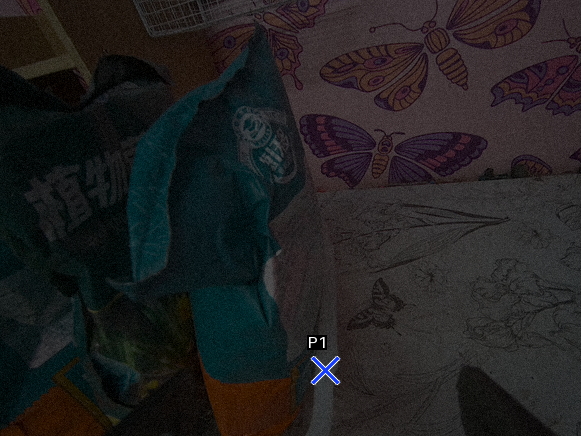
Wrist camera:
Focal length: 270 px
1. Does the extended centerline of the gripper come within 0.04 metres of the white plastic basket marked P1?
no
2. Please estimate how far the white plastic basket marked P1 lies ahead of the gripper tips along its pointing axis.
Approx. 0.077 metres.
